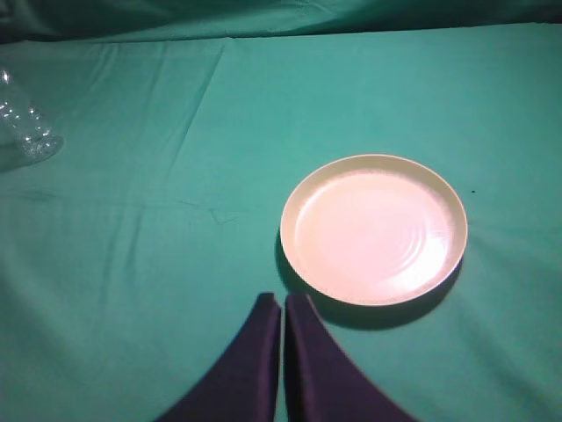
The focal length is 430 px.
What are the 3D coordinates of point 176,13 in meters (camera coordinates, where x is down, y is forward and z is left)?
(-0.317, 0.760, 0.186)

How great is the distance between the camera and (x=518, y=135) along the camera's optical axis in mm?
504

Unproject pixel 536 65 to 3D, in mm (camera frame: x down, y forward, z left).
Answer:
(-168, 565, -330)

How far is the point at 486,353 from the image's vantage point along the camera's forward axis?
1.217ft

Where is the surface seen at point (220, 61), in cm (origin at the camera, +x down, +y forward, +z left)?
(-21.6, 70.3, 10.1)

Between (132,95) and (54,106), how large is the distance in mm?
139

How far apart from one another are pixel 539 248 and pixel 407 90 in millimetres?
266

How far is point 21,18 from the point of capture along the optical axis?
2.715 feet

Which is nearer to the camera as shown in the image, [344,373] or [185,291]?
[344,373]

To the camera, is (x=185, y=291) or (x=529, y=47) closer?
(x=185, y=291)

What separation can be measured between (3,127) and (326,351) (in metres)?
0.717

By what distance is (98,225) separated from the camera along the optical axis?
537mm

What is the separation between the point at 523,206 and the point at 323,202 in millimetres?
207

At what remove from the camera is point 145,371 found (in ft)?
1.345

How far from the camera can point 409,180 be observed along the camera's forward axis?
48.8 centimetres

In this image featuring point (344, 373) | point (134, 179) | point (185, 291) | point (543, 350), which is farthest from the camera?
point (134, 179)

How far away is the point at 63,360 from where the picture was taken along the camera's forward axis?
0.431 m

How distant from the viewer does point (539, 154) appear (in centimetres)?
48.3

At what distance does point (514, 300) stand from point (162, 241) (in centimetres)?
36.9

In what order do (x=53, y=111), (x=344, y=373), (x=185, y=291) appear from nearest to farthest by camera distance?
(x=344, y=373), (x=185, y=291), (x=53, y=111)

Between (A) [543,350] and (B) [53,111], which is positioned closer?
(A) [543,350]

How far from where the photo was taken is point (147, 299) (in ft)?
1.503

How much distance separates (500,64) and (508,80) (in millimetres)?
33
